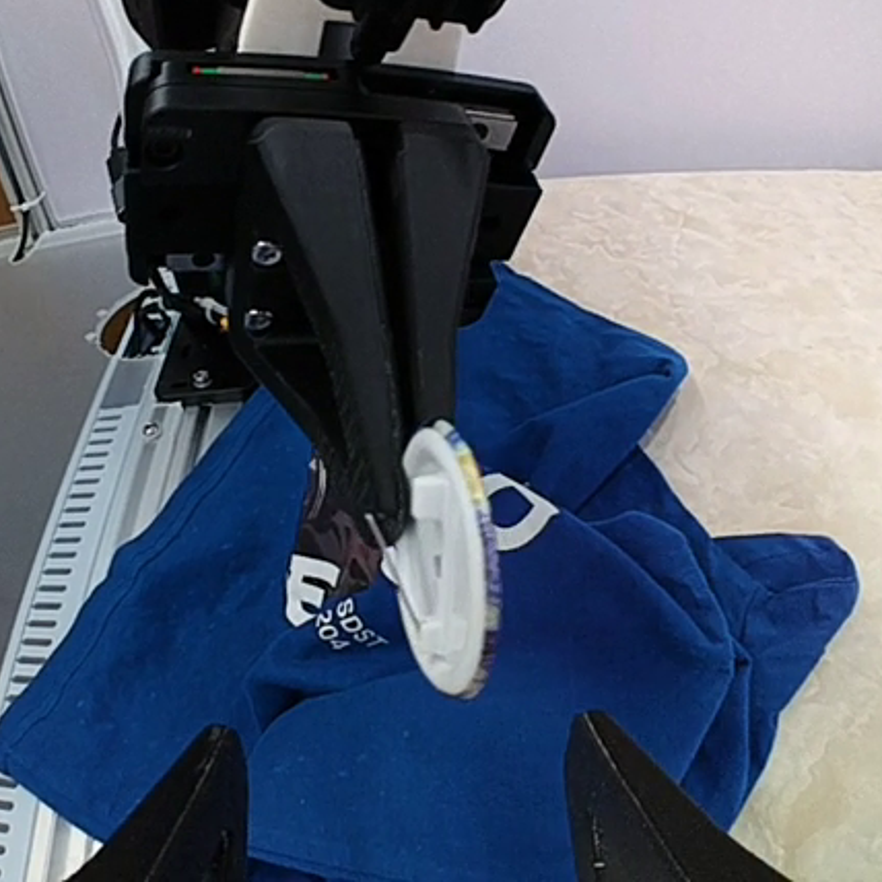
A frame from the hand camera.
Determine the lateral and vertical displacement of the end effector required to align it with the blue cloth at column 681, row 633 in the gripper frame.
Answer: 8.6 cm right / 5.9 cm down
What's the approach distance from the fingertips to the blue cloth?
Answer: roughly 7.8 cm
